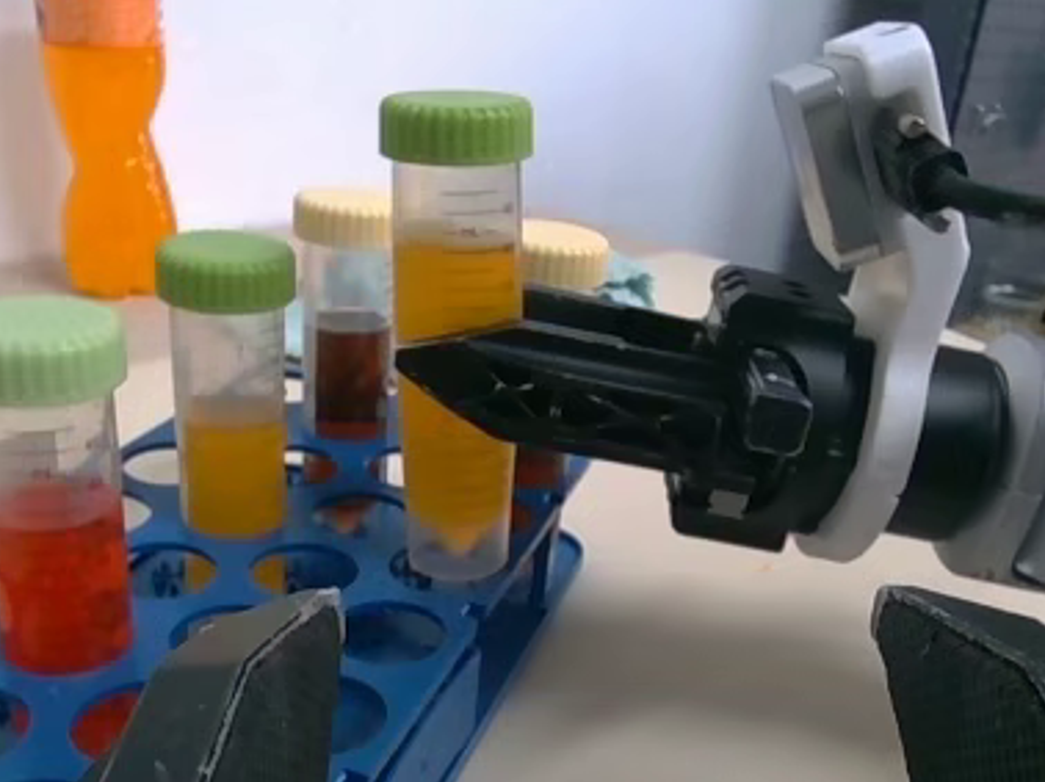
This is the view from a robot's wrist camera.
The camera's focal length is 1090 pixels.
Input: Does the green cap fit in 7 cm of space side to side?
a) Yes b) No
Output: a
Input: The green cap — depth?
a) 49.3 cm b) 95.5 cm c) 25.5 cm
Output: c
